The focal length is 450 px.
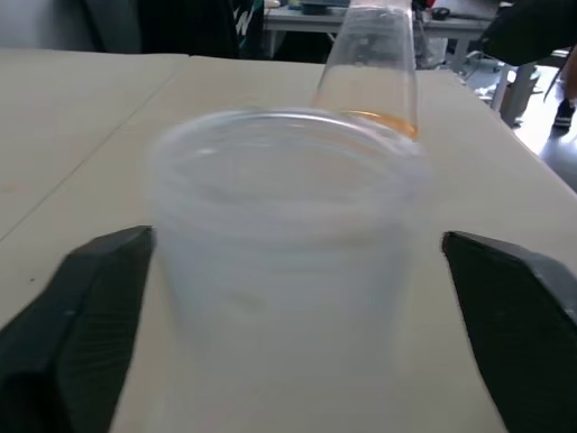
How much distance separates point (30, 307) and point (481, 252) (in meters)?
0.079

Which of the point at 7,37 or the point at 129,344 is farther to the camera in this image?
the point at 7,37

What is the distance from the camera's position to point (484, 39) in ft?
0.728

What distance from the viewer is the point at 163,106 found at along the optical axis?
0.517 metres

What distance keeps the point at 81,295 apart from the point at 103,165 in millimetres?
337

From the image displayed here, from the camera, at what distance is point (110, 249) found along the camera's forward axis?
0.076 meters

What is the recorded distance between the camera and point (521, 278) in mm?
74

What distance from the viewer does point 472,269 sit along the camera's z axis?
0.298 ft

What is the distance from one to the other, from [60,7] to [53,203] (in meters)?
0.757

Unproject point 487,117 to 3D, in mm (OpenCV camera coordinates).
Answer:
(229, -115, 518)

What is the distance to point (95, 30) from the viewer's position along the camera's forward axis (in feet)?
3.136

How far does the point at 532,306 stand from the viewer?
0.071m

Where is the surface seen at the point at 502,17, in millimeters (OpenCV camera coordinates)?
(106, -99, 222)

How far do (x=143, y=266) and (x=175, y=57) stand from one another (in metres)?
0.754

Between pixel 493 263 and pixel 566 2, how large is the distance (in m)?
0.201

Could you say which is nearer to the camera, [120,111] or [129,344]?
[129,344]

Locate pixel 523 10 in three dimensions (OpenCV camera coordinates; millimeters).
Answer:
(114, -101, 218)

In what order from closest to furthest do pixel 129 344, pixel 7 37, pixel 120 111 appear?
pixel 129 344
pixel 120 111
pixel 7 37

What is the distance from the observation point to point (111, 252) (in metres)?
0.075

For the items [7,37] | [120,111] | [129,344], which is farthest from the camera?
[7,37]

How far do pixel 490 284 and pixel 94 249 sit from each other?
0.235 feet

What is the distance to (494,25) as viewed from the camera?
0.223 meters
